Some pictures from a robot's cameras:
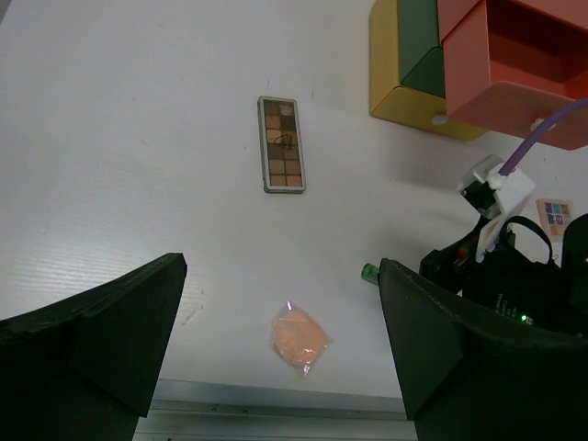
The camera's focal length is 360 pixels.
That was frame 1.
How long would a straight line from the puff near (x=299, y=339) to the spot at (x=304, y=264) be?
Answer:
Approximately 8.6 cm
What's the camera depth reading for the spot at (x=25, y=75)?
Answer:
Approximately 38.9 cm
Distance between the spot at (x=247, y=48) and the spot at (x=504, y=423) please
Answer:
Approximately 51.6 cm
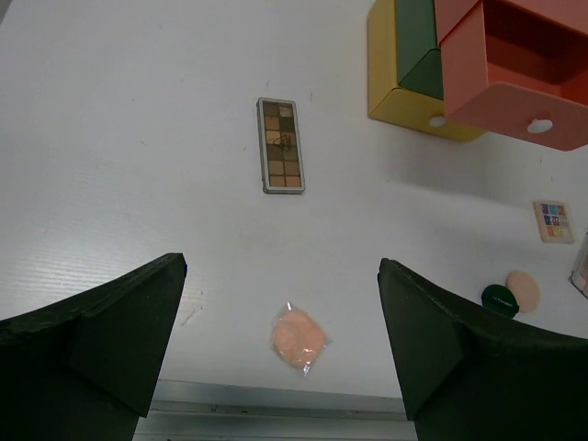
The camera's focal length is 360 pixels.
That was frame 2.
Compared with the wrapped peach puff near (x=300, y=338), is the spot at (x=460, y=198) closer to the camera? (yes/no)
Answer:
No
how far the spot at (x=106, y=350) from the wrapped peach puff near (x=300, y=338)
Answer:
Approximately 32.6 cm
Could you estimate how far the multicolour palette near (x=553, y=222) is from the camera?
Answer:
Approximately 59.4 cm
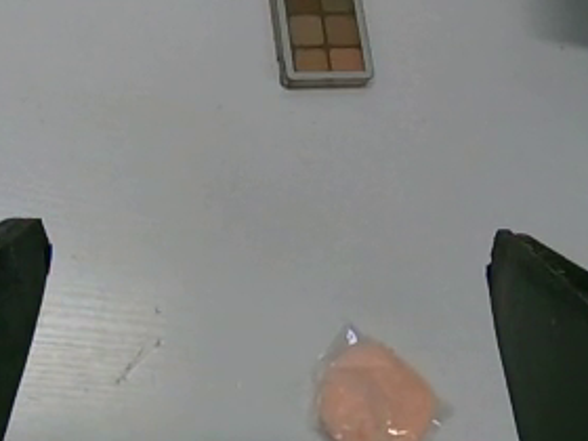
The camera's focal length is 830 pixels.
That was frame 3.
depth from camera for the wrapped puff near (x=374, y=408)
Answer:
Approximately 41.1 cm
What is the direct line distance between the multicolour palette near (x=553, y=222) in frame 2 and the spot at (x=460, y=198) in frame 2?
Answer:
Approximately 19.0 cm
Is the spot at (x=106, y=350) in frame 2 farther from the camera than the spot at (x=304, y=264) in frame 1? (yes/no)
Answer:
No
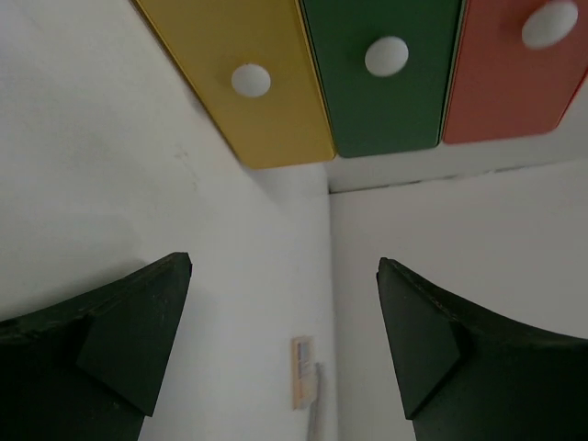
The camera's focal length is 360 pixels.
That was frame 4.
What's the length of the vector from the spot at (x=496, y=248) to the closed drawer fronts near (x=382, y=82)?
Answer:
Approximately 63.4 cm
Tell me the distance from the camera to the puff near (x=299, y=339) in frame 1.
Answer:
Approximately 39.5 cm
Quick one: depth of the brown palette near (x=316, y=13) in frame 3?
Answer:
Approximately 46.3 cm
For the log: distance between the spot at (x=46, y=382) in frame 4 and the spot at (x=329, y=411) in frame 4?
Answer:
Approximately 56.4 cm
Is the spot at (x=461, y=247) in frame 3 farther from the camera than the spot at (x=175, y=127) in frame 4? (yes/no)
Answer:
Yes
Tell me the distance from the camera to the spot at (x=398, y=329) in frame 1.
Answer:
Approximately 12.1 cm
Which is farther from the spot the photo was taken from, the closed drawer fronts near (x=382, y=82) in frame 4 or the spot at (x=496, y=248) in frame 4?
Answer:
The spot at (x=496, y=248) in frame 4
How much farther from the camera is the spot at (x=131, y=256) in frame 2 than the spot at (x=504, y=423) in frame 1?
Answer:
31.0 cm
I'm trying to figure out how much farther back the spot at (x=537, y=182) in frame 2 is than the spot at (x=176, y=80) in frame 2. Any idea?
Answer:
Approximately 16.4 cm
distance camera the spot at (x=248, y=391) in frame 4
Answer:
Approximately 25.0 cm
